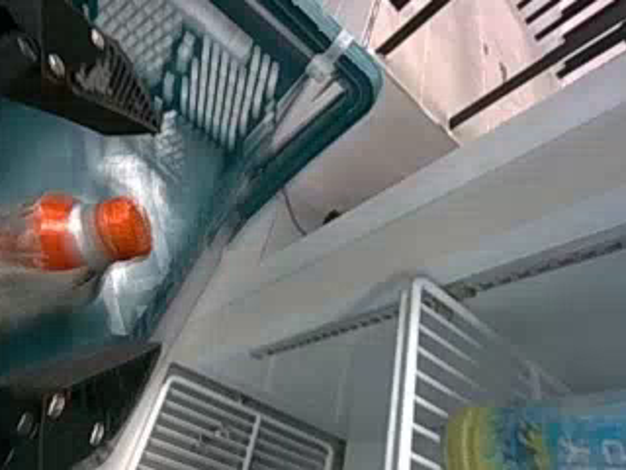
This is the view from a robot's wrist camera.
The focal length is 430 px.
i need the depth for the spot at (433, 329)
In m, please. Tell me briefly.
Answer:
From where the picture was taken, the spot at (433, 329) is about 0.325 m away.
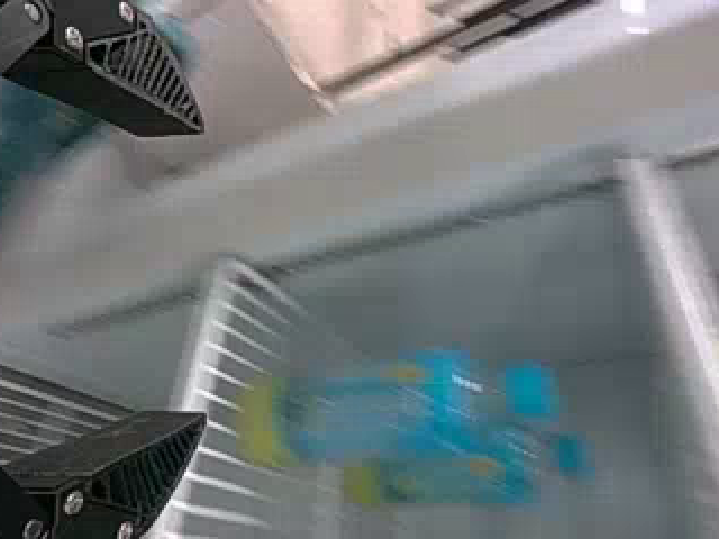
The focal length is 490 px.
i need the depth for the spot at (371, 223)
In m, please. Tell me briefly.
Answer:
From where the picture was taken, the spot at (371, 223) is about 0.340 m away.
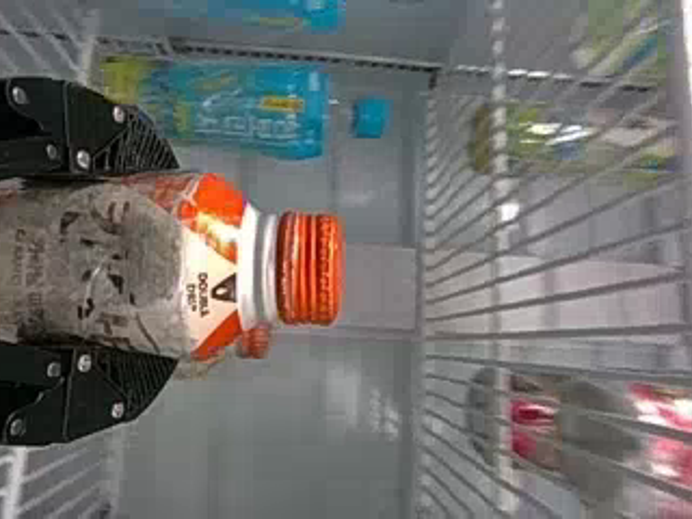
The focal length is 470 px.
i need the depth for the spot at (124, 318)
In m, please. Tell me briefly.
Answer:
From where the picture was taken, the spot at (124, 318) is about 0.140 m away.
